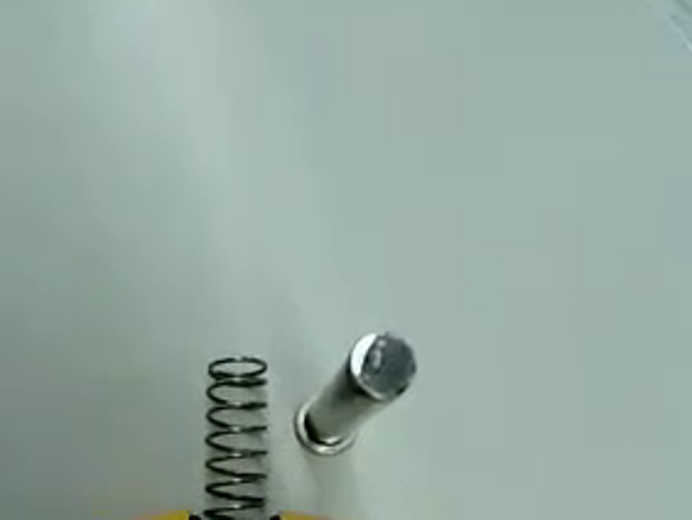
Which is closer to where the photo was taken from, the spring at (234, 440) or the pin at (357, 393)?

the pin

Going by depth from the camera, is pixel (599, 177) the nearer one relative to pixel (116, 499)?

nope

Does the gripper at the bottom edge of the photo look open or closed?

Closed, around the coil

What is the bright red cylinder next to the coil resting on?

The cylinder is silver, not bright red, and it rests on a pale grey-green surface.

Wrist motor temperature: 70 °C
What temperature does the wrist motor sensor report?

70 °C

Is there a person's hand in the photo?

No, there is no hand in the photo.

